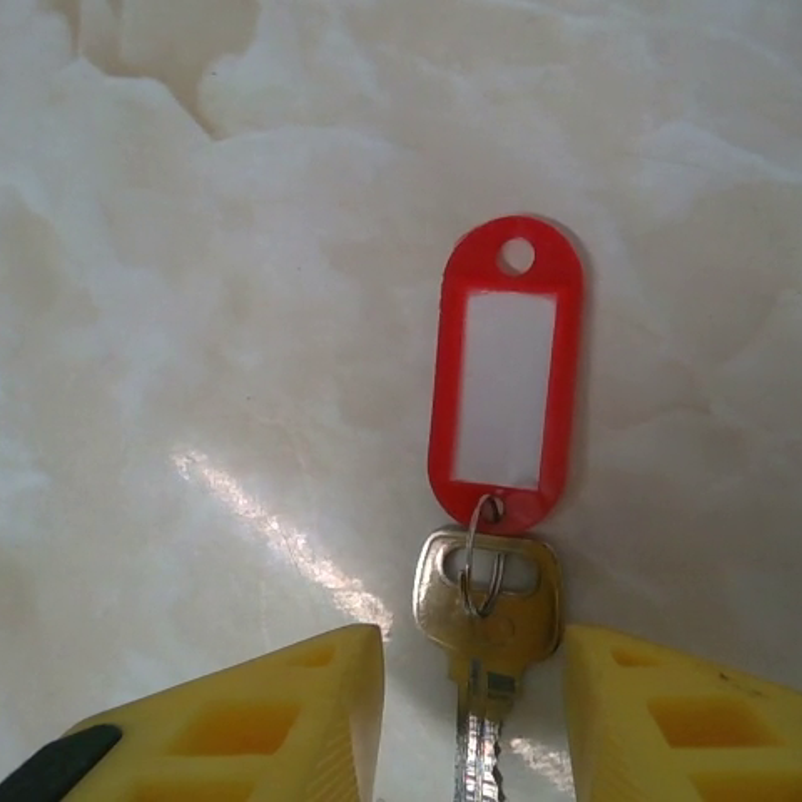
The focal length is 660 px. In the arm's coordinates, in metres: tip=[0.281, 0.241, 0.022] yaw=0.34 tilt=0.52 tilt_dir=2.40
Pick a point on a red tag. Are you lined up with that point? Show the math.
Red tag: pixel (503, 376)
Spot straight below the gripper: (491, 632)
Gap right in the image: about 0.003 m
Gap up in the image: about 0.040 m
Image right, in the arm's axes = (cos(yaw), sin(yaw)) = (cos(0.34), sin(0.34)) = (0.943, 0.333)
Image up, in the arm's axes = (-sin(yaw), cos(yaw)) = (-0.333, 0.943)
Move = gap right * image right + gap up * image up = 0.003 * (0.943, 0.333) + 0.040 * (-0.333, 0.943) = (-0.010, 0.039) m
New position = tip + move = (0.281, 0.241) + (-0.010, 0.039) = (0.271, 0.280) m
Distance to move = sqrt((-0.010)^2 + 0.039^2) = 0.040 m
Lined up (within 0.02 m)? 0.040 >= 0.02, so no
